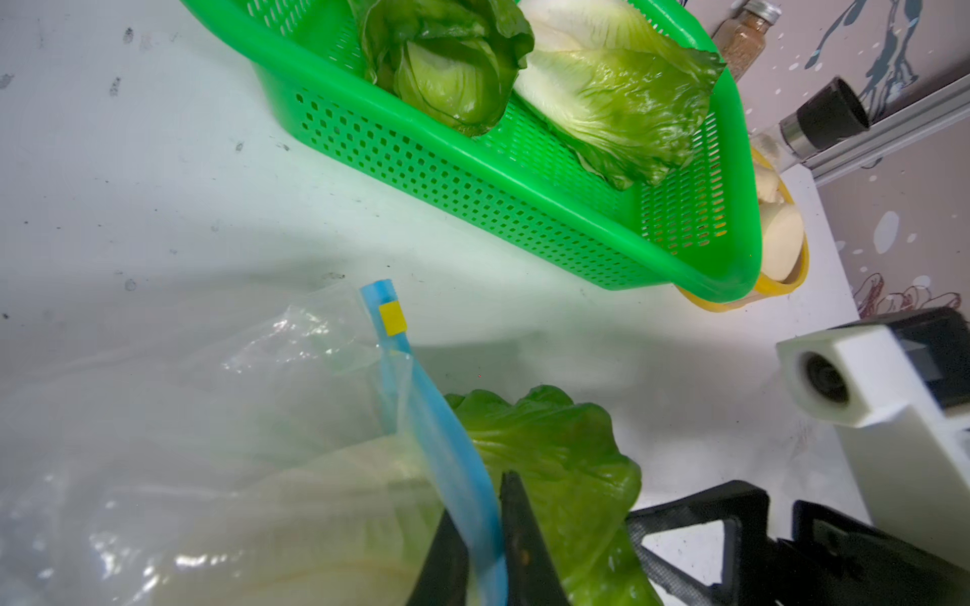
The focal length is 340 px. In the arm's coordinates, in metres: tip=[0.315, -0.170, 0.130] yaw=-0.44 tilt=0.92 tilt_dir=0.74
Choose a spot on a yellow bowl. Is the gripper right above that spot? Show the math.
Yellow bowl: pixel (769, 287)
Where the gripper would land: (483, 488)
Offset right in the image: about 0.318 m
Offset up in the image: about 0.130 m
Image right, in the arm's axes = (cos(yaw), sin(yaw)) = (cos(-0.44), sin(-0.44)) = (0.905, -0.426)
Image up, in the arm's axes = (-sin(yaw), cos(yaw)) = (0.426, 0.905)
Move = offset right * image right + offset up * image up = 0.318 * (0.905, -0.426) + 0.130 * (0.426, 0.905) = (0.343, -0.018) m
Goal = tip + move = (0.315, -0.170) + (0.343, -0.018) = (0.658, -0.188) m
Distance to move = sqrt(0.343^2 + (-0.018)^2) = 0.343 m
Lined up (within 0.02 m)? 0.343 >= 0.02, so no
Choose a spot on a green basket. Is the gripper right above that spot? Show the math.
Green basket: pixel (678, 232)
Where the gripper would land: (483, 488)
Offset right in the image: about 0.220 m
Offset up in the image: about 0.165 m
Image right, in the arm's axes = (cos(yaw), sin(yaw)) = (cos(-0.44), sin(-0.44)) = (0.905, -0.426)
Image up, in the arm's axes = (-sin(yaw), cos(yaw)) = (0.426, 0.905)
Move = offset right * image right + offset up * image up = 0.220 * (0.905, -0.426) + 0.165 * (0.426, 0.905) = (0.269, 0.056) m
Goal = tip + move = (0.315, -0.170) + (0.269, 0.056) = (0.584, -0.114) m
Distance to move = sqrt(0.269^2 + 0.056^2) = 0.275 m
Lined up (within 0.02 m)? 0.275 >= 0.02, so no
